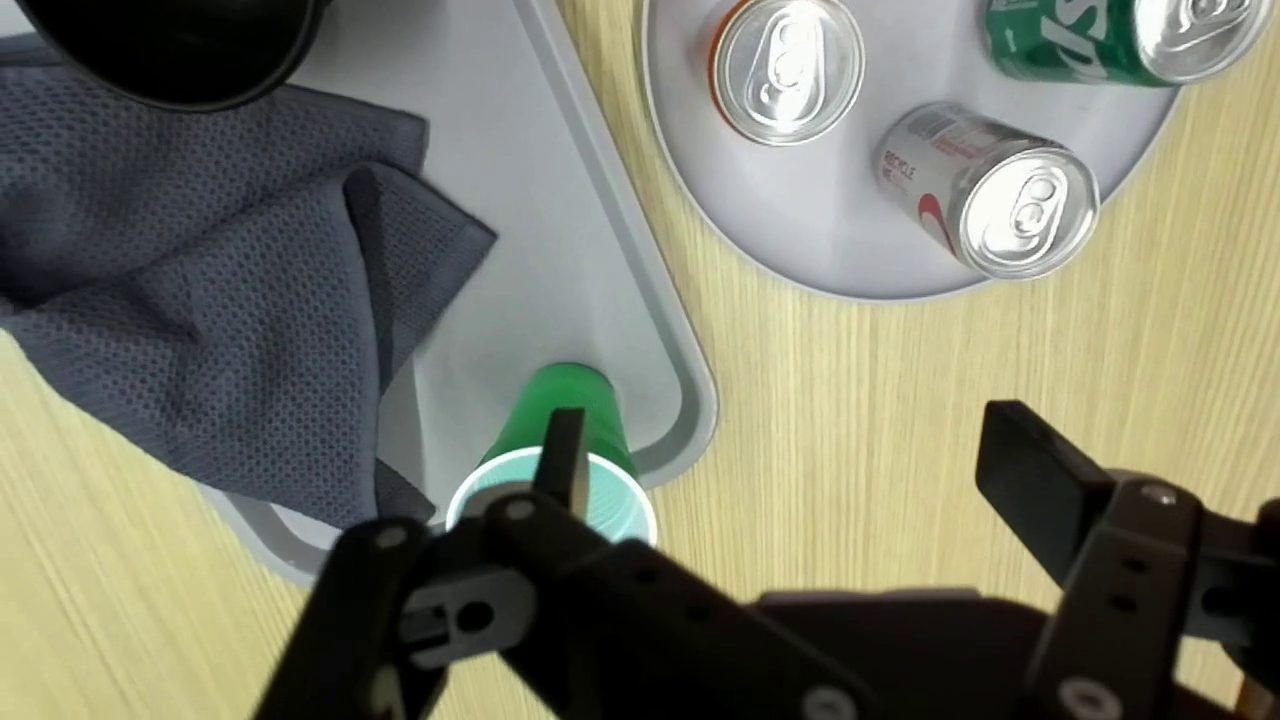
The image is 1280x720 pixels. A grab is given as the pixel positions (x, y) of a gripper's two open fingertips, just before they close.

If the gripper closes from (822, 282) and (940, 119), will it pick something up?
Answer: No

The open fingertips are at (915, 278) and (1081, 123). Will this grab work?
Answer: Yes

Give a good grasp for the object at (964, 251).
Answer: [[940, 275], [1046, 111]]

